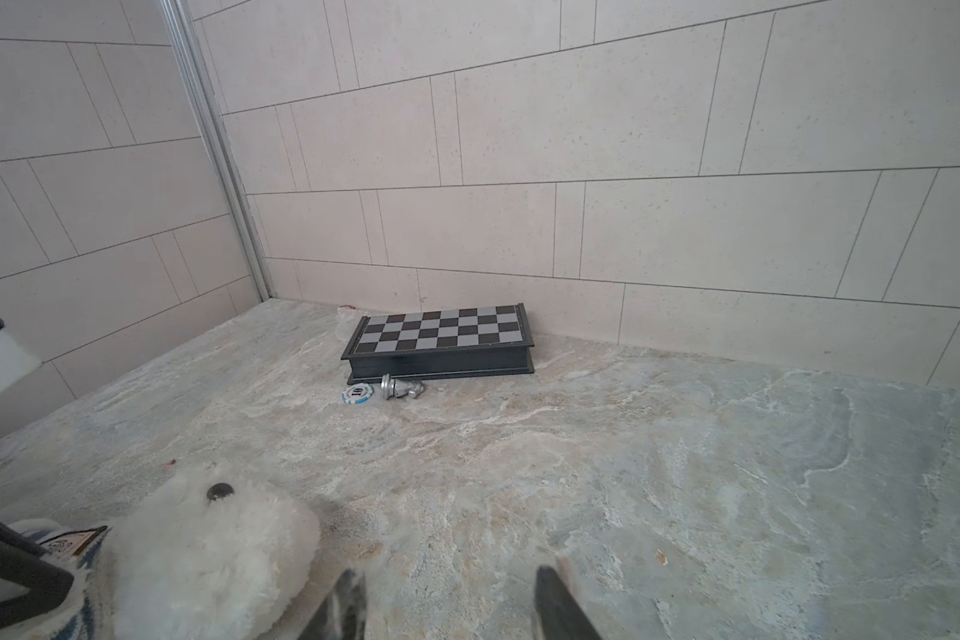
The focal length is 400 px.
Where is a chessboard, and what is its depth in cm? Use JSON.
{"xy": [467, 341], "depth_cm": 52.8}
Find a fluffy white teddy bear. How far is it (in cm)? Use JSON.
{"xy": [194, 571], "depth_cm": 24.7}
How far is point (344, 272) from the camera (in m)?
0.791
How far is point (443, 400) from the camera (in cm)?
49.5
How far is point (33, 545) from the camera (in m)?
0.208
